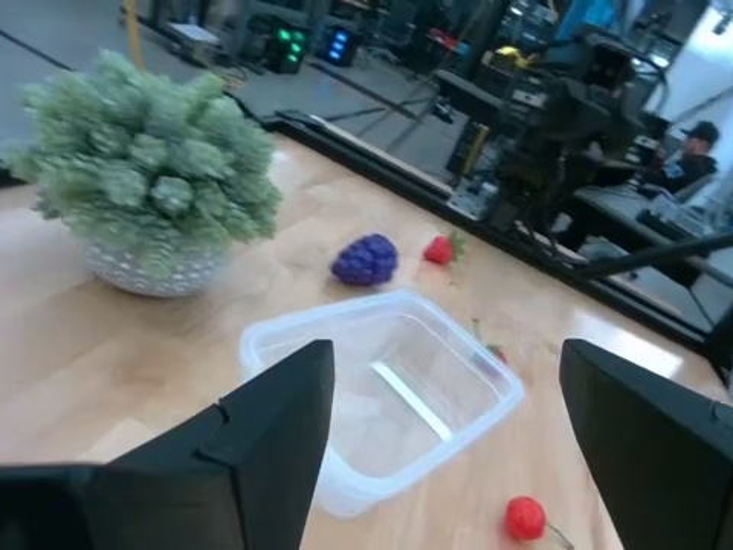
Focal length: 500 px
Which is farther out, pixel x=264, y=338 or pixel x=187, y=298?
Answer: pixel x=187, y=298
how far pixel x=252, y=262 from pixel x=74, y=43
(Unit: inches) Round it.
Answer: 139
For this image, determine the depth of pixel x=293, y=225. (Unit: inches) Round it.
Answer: 21
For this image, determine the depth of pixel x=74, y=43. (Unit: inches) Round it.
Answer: 126
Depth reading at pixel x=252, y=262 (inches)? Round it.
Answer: 17
